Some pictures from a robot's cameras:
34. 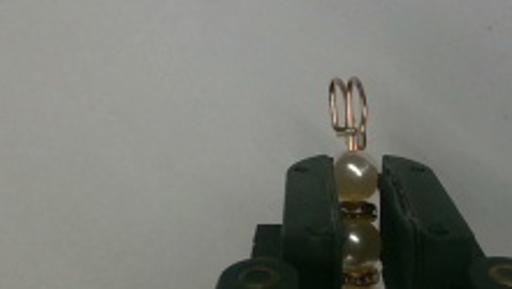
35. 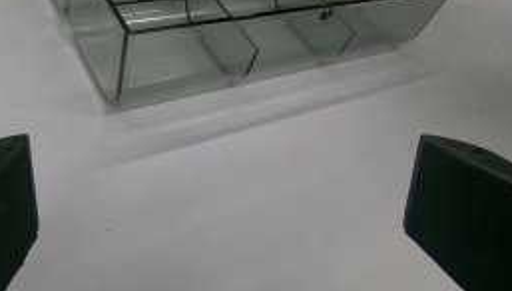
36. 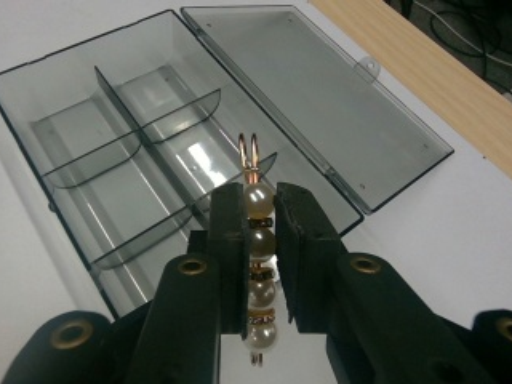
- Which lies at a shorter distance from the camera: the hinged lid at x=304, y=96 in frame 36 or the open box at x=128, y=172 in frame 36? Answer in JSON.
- {"answer": "open box"}
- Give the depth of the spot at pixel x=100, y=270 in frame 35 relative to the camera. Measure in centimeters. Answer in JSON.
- {"answer_cm": 13.2}
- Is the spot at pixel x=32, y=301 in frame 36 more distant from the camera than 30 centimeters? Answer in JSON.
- {"answer": false}
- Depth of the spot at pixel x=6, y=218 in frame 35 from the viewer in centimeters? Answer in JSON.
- {"answer_cm": 6.9}
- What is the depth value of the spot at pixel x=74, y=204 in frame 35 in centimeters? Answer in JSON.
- {"answer_cm": 14.3}
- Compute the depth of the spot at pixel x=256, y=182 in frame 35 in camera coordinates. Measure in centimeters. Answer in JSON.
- {"answer_cm": 17.6}
